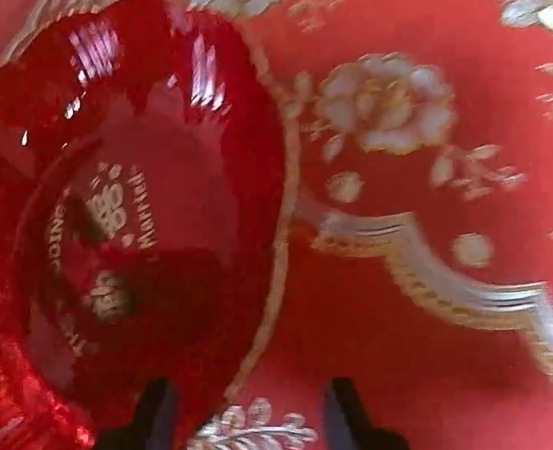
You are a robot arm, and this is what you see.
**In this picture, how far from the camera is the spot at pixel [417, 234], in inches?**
5.9 in

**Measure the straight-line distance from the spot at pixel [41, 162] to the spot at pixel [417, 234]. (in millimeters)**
177 mm

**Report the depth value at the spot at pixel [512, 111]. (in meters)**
0.151 m

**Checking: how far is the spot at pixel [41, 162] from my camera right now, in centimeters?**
21.3 cm

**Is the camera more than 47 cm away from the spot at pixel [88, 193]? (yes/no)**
No

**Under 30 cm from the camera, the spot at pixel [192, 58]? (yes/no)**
Yes

